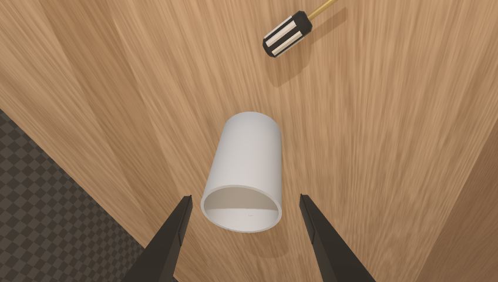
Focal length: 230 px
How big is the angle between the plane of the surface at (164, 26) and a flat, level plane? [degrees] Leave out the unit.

0

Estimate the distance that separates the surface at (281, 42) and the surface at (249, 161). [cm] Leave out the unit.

10.8

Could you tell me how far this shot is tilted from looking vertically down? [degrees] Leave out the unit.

40

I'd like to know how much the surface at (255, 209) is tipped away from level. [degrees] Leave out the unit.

90

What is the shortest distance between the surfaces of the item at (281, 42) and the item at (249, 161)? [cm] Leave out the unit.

7.1

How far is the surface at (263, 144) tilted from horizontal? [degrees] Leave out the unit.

90

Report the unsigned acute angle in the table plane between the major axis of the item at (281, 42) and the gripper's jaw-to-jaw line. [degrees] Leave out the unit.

40

